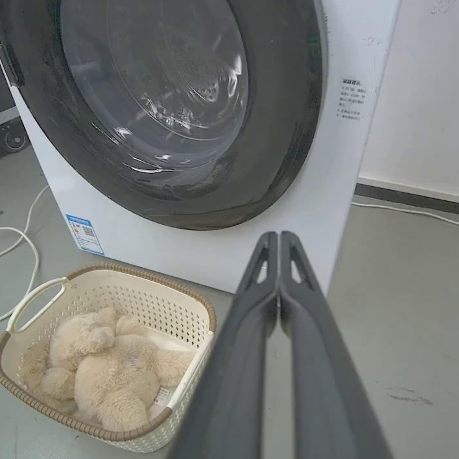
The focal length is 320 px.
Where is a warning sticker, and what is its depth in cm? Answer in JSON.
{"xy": [352, 90], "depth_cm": 37.4}
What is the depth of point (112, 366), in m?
0.476
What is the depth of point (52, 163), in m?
0.614
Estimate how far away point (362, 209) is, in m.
1.024
